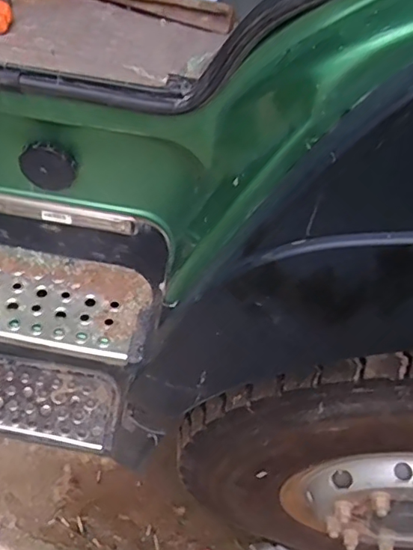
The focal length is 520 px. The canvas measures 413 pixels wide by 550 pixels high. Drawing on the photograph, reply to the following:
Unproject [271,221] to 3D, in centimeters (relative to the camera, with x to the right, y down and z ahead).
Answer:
(7.5, -6.2, 60.5)

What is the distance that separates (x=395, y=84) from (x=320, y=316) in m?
0.285

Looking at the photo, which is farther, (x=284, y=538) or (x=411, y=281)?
(x=284, y=538)

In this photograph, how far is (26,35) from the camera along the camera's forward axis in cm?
72.4

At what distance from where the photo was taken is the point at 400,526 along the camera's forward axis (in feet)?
4.432

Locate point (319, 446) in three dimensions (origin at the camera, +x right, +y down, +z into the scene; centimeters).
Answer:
(23.3, 35.6, 107.2)

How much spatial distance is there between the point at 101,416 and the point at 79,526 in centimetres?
65.2

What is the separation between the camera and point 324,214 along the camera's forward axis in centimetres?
57.8

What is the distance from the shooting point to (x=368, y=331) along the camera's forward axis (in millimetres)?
669

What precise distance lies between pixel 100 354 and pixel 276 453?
18.74 inches

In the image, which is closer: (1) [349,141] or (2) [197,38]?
(1) [349,141]

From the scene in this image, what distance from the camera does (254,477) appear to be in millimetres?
1201

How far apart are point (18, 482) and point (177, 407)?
1.105 metres

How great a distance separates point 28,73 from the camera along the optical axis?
659mm

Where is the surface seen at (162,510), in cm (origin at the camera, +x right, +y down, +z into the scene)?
(-14.7, 78.9, 170.8)

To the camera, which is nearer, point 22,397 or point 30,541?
point 22,397

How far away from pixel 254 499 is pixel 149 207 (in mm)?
849

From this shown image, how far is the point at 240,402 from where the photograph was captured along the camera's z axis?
1038 mm

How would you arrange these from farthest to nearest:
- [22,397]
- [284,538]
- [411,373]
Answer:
[284,538]
[22,397]
[411,373]

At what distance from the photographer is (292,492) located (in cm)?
130.3

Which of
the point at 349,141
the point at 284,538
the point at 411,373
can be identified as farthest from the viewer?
the point at 284,538

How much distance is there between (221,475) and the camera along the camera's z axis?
1247mm

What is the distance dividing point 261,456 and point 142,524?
740 millimetres
